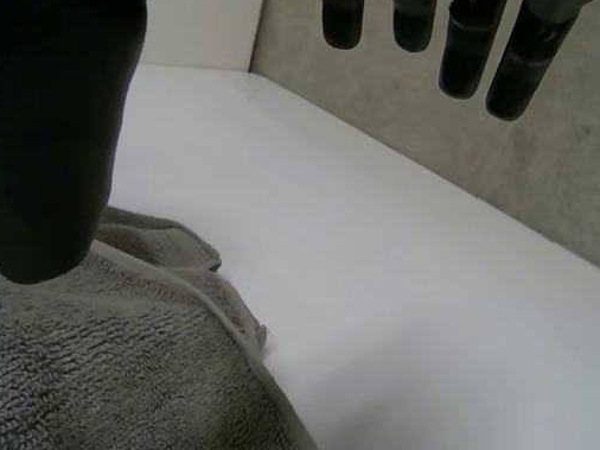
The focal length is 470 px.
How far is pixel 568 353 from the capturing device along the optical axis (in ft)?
1.331

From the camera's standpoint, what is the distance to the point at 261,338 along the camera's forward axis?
31.2cm

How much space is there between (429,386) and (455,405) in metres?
0.021

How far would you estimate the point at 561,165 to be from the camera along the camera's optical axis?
61.2cm

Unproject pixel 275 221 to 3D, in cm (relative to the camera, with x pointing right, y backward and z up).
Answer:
(-2.4, -46.5, 0.4)

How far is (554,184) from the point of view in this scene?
0.623 meters

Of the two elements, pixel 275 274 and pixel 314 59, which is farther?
pixel 314 59

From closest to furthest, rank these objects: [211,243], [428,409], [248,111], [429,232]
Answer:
[428,409]
[211,243]
[429,232]
[248,111]

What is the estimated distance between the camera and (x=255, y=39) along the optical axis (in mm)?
981

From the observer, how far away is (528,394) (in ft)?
1.131

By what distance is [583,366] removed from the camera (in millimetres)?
395

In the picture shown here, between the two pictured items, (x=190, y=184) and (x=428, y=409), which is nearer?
(x=428, y=409)

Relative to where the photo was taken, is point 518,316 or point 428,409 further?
point 518,316

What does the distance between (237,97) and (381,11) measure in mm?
282

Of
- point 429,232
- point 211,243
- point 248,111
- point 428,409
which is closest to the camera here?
point 428,409

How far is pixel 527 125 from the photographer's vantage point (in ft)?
2.086

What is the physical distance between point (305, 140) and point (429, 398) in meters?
0.464

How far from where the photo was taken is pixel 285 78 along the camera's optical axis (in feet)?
3.151

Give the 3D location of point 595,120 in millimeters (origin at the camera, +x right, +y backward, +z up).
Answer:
(378, -573, 133)

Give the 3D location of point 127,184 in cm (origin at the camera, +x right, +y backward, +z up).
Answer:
(-16.4, -45.3, 3.9)

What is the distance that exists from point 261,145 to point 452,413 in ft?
1.415

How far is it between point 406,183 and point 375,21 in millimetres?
308

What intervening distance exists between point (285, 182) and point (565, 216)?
0.388 metres
